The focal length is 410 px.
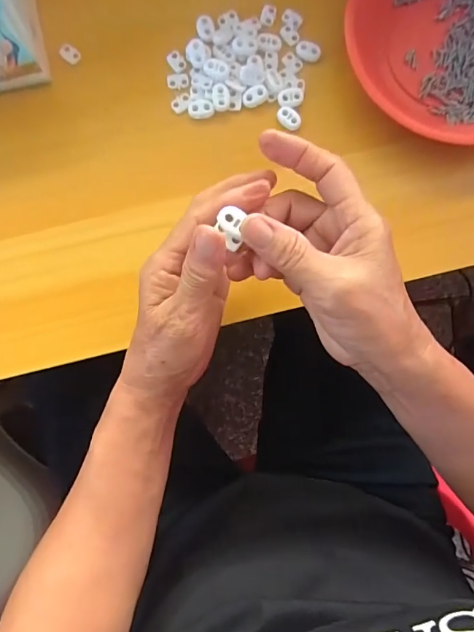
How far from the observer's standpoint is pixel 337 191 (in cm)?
23.9

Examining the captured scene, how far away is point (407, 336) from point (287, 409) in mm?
295

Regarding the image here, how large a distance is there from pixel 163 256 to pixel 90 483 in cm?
16.1

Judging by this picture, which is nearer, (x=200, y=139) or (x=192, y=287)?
(x=192, y=287)

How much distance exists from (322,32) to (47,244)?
302mm

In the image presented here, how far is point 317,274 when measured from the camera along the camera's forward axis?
223 mm

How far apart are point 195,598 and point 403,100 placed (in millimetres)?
433

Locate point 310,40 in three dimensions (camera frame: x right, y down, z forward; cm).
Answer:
(6.5, -24.4, 36.4)

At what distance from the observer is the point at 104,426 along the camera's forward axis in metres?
0.28

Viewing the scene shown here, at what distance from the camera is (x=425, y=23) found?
1.207ft

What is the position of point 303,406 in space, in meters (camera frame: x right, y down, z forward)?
(0.081, 0.111, 0.501)

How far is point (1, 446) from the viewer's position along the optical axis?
634mm

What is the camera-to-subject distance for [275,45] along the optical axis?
0.36 m

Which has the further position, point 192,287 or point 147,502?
point 147,502

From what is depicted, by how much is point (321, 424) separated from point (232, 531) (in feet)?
0.58

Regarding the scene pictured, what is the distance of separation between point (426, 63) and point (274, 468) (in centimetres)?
45.1

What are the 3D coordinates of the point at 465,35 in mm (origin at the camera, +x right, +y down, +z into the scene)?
(204, -250, 366)

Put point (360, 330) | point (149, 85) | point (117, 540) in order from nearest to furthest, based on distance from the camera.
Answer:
point (360, 330) < point (117, 540) < point (149, 85)

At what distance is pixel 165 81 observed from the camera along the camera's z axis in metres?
0.36

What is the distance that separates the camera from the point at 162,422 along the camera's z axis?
0.29 m

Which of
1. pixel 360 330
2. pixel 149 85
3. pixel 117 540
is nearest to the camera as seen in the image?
pixel 360 330

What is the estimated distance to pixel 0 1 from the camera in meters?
0.29
